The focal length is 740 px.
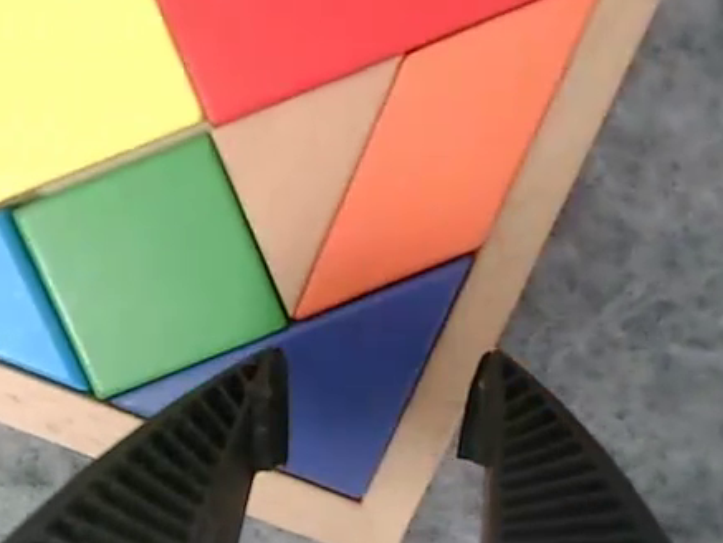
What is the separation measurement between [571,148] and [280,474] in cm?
7.7

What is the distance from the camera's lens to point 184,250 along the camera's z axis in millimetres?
127

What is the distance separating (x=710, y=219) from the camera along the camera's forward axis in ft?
0.465

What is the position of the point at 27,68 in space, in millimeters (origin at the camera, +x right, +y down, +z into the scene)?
(-55, -33, 120)

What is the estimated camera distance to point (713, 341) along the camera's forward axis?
14.5 cm

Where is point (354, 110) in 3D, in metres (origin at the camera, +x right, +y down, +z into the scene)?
(-0.001, -0.027, 0.125)

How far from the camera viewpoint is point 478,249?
13.1 cm

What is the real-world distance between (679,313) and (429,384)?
0.166ft

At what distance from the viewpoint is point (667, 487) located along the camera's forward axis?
150 mm

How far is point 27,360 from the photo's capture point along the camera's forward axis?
129 millimetres

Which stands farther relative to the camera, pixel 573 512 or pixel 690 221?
pixel 690 221

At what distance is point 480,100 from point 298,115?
3.1cm

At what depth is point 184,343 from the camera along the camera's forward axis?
129 millimetres

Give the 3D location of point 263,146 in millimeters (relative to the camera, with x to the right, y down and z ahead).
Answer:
(-16, -21, 125)

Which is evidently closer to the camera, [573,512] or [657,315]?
[573,512]

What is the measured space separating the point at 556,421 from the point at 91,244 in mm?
80

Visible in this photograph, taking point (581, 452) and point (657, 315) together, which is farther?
point (657, 315)

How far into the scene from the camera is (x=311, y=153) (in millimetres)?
125

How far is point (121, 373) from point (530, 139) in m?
0.081

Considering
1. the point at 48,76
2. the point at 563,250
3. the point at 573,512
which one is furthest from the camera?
the point at 563,250

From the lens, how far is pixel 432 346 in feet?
0.439

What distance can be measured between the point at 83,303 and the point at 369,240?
50mm

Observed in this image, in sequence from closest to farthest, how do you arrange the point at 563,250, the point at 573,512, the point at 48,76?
the point at 573,512 < the point at 48,76 < the point at 563,250
